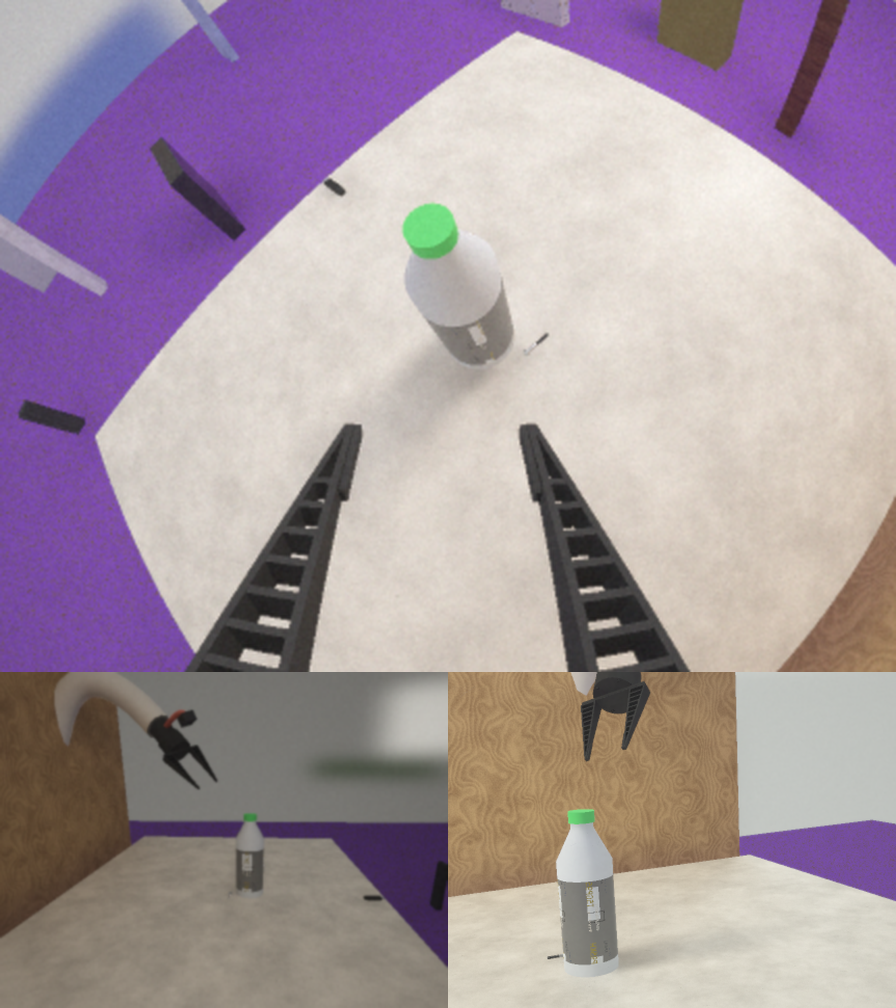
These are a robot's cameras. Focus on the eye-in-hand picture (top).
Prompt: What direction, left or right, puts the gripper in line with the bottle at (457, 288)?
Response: right

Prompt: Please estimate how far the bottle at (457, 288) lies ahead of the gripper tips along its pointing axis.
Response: 0.139 meters

